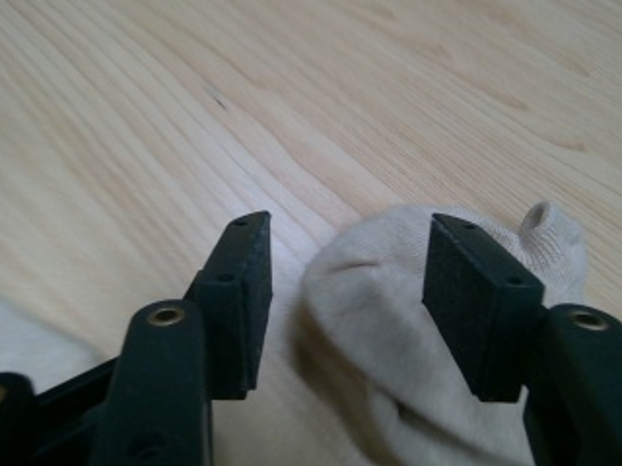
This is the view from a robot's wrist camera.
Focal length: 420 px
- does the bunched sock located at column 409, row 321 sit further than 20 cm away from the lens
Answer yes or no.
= No
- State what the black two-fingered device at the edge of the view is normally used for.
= It is used for grasping and holding objects.
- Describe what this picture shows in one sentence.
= A black two-fingered gripper is held over a crumpled, light beige-grey piece of fabric on a pale wood-grain surface.
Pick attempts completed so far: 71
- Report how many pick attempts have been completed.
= 71 pick attempts
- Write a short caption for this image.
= Gripper above crumpled cloth
